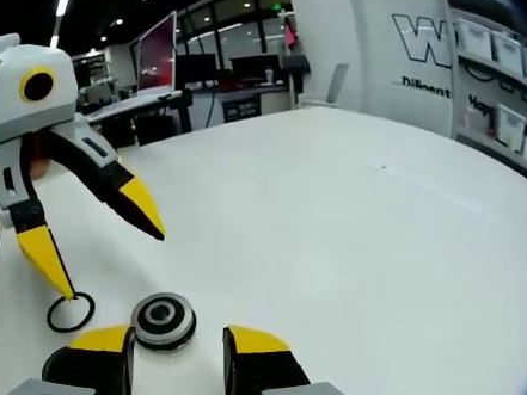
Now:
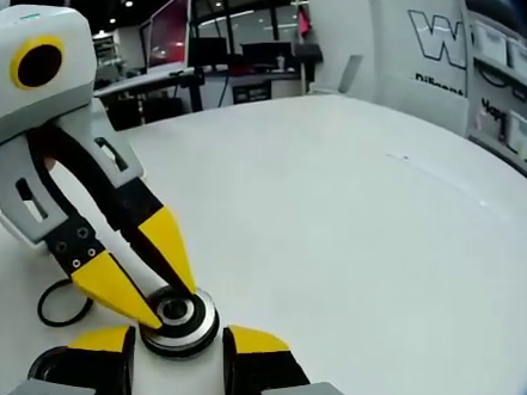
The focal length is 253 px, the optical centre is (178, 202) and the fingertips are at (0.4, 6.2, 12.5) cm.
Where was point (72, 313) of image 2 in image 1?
[78, 319]
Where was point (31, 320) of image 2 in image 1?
[41, 328]
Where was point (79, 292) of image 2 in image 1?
[83, 298]
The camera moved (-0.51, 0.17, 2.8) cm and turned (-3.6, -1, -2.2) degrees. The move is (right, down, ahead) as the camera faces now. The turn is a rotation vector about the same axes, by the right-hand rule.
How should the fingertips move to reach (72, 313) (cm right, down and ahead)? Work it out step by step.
Same point in image 1: (78, 319)
Lens distortion: too large to triangulate
Estimated depth ≈ 14.5 cm
Right of the camera ≈ -7.0 cm
Down from the camera ≈ 7.3 cm
Offset = (right, down, depth) - fingertips = (-7.0, 7.3, 14.5) - (0.4, 6.2, 12.5) = (-7.4, 1.1, 2.0) cm
Between the fingers? no
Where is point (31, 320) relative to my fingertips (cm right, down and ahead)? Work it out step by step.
Same point in image 1: (41, 328)
Lens distortion: too large to triangulate
Estimated depth ≈ 13.9 cm
Right of the camera ≈ -10.1 cm
Down from the camera ≈ 8.1 cm
Offset = (right, down, depth) - fingertips = (-10.1, 8.1, 13.9) - (0.4, 6.2, 12.5) = (-10.5, 1.9, 1.4) cm
Between the fingers? no
